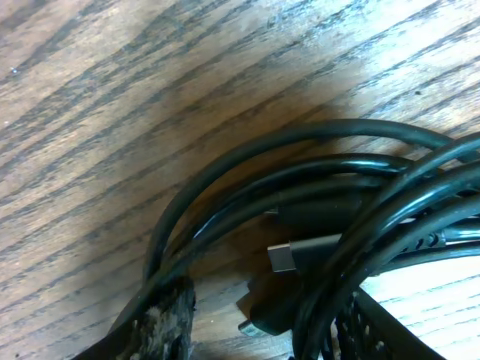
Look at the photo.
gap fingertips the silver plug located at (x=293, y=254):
18 mm
